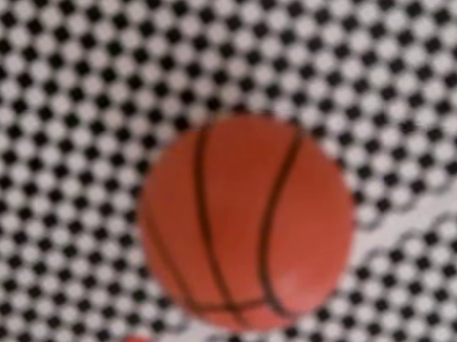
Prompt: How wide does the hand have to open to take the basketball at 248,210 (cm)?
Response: Roughly 5.5 cm.

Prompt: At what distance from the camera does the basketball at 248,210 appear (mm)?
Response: Roughly 111 mm.

